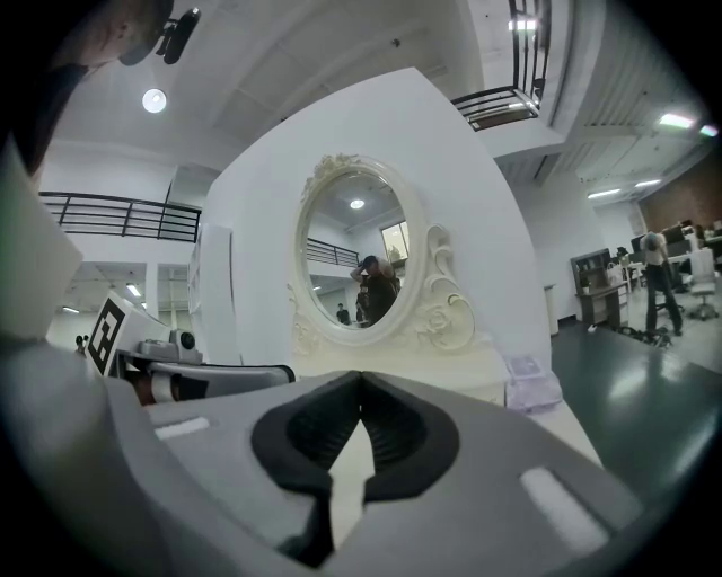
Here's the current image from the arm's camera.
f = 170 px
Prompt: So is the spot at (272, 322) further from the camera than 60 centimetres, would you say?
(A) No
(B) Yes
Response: (B) Yes

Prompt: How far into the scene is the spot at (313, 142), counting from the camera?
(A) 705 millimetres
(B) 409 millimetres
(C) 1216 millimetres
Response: (A) 705 millimetres

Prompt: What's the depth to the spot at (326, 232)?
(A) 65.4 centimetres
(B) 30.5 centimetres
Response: (A) 65.4 centimetres

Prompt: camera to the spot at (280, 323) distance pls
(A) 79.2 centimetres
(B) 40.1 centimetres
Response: (A) 79.2 centimetres

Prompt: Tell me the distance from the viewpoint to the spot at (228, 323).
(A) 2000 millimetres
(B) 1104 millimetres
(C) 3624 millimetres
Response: (B) 1104 millimetres

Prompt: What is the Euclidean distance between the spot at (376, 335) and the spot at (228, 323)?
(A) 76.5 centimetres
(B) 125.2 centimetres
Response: (B) 125.2 centimetres

